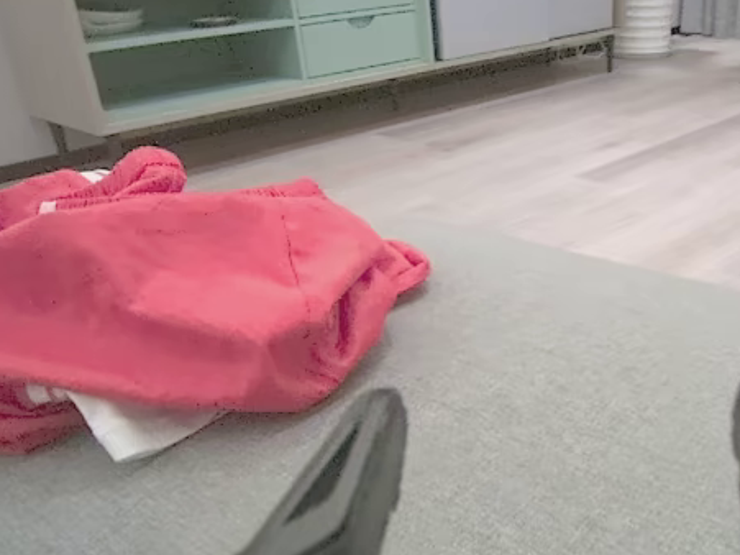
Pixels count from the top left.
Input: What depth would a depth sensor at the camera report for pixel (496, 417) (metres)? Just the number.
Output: 0.325
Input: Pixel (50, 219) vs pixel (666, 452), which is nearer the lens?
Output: pixel (666, 452)
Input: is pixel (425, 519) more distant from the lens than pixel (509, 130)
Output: no
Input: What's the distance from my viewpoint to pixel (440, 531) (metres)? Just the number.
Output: 0.269
